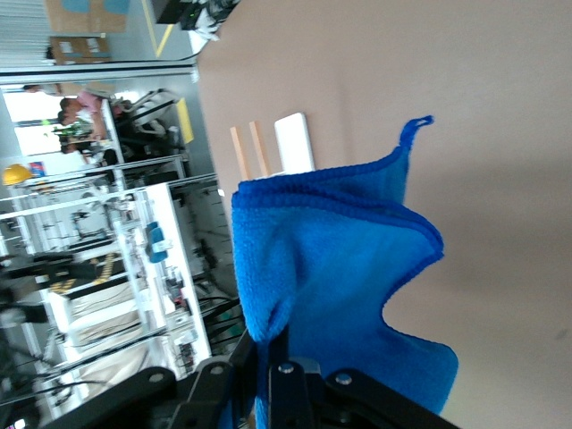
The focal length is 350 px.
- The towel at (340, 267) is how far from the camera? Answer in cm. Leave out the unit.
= 16
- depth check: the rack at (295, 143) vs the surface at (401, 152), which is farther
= rack at (295, 143)
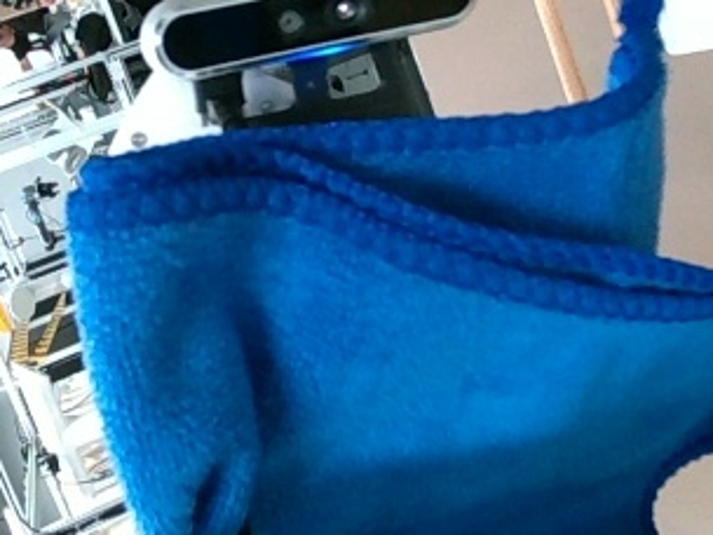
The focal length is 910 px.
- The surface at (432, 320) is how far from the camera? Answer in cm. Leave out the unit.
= 15
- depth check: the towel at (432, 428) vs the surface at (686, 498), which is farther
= surface at (686, 498)
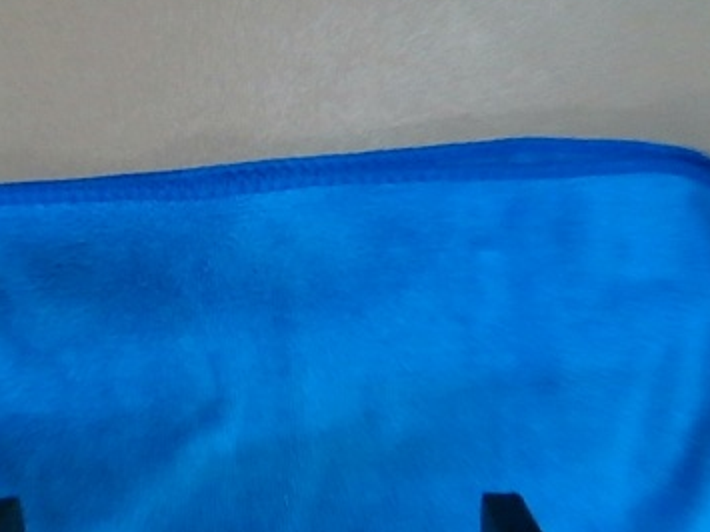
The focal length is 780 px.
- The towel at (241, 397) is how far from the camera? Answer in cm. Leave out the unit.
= 23
